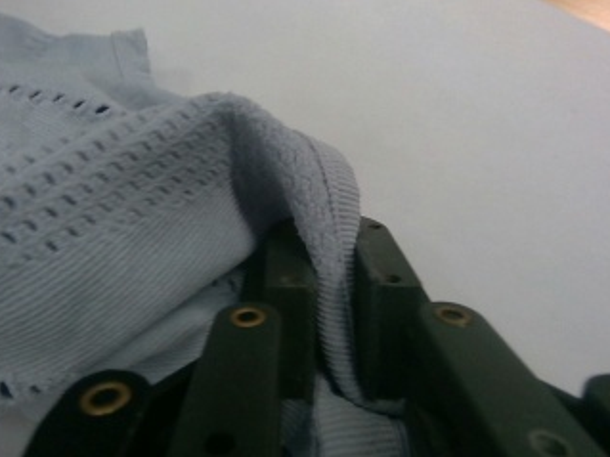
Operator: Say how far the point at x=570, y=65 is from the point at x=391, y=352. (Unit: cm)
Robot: 23.8 centimeters
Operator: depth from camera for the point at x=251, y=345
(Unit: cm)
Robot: 6.3 centimeters
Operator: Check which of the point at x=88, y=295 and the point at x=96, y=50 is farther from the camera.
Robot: the point at x=96, y=50
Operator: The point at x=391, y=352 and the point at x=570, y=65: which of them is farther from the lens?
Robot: the point at x=570, y=65
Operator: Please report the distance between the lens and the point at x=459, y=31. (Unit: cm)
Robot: 24.4 centimeters
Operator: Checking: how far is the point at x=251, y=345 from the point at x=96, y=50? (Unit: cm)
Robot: 17.4 centimeters
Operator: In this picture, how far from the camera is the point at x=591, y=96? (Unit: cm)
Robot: 22.8 centimeters
